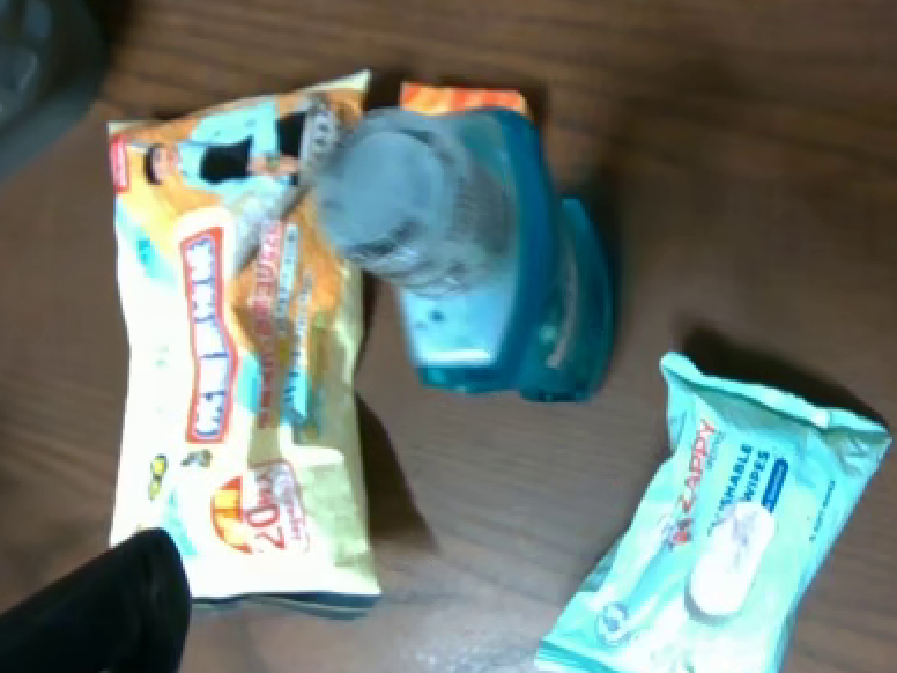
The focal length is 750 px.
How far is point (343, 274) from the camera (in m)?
0.299
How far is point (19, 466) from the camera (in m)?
0.349
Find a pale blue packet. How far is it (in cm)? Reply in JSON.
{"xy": [673, 625], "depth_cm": 24.9}
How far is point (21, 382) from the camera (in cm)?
35.6
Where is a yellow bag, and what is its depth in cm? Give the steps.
Location: (243, 308)
Endpoints: (234, 103), (245, 595)
Apparent span = √((245 - 234)² + (595 - 103)²) = 492 px
Real span ≈ 19.2 cm
Depth = focal length × real span / apparent span = 750 × 19.2 / 492 = 29.3 cm
